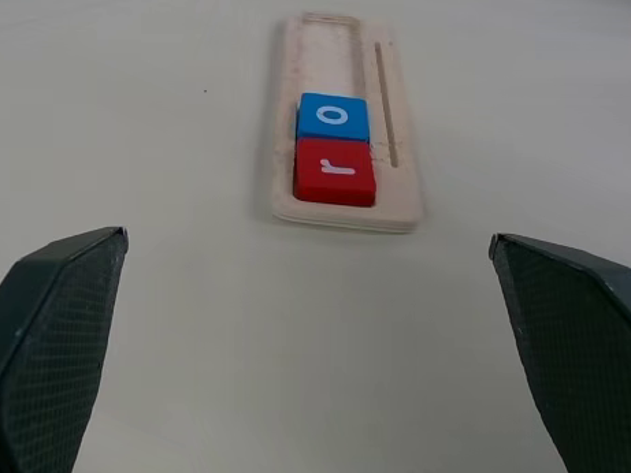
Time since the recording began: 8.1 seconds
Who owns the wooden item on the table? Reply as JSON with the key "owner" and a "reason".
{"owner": null, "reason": "The photo can't show who owns it."}
Taking depth into account, what's the distance between the wooden tray at x=403, y=181 and the spot at x=245, y=171? Report lengths in centimeters.
7 centimetres.
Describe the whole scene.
A pale wooden tray with a recess and a narrow groove lies on a plain, light surface. Inside the recess are two blocks with white markings, one blue and one red. Two dark, ridged gripper fingers reach in from the left and right edges.
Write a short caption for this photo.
A gripper faces a small wooden tray holding two coloured blocks.
Who is nearer to the camera, the spot at x=341, y=115 or the spot at x=107, y=245?
The spot at x=107, y=245.
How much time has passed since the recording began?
8.1 seconds have passed since the recording began.
Which of the spot at x=99, y=248 and the wooden tray at x=403, y=181 is at the greater distance from the camera?
The wooden tray at x=403, y=181.
